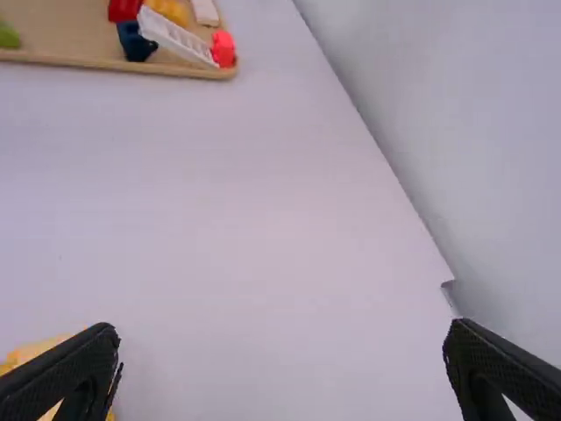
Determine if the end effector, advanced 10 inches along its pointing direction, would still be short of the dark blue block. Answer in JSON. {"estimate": true}
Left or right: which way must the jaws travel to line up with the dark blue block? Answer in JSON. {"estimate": "left"}
